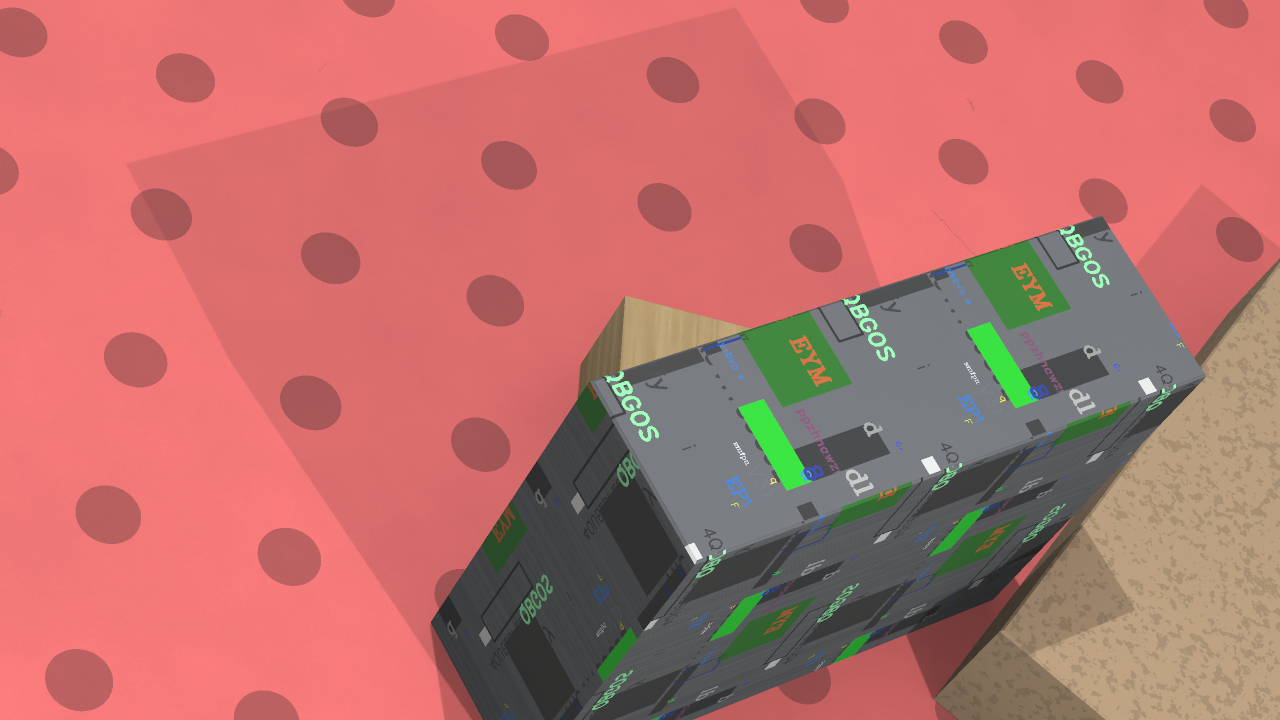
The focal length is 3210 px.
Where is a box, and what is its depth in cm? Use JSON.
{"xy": [813, 485], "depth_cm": 86.7}
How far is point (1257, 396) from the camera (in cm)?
107.3
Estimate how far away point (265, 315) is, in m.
1.010
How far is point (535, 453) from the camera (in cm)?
101.9
